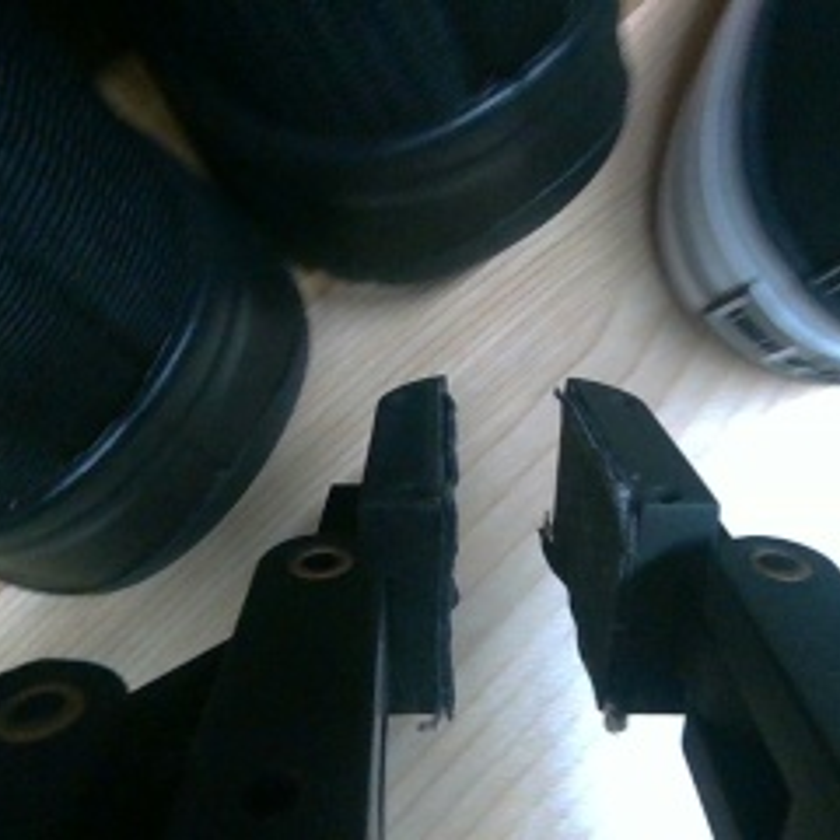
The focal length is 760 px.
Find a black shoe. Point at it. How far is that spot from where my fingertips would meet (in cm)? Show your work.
Where the fingertips would meet: at (499, 471), depth ≈ 11.4 cm
Black shoe: at (400, 120), depth ≈ 11.6 cm
Ahead = object depth - fingertip depth = 11.6 - 11.4 = 0.2 cm
Right of the fingertips ≈ -1.5 cm
Down from the fingertips ≈ -5.3 cm
Total distance = sqrt(ahead^2 + right^2 + down^2) = sqrt(0.2^2 + (-1.5)^2 + (-5.3)^2) = 5.5 cm
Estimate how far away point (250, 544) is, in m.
0.16
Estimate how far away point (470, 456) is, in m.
0.16
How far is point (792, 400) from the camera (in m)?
0.16
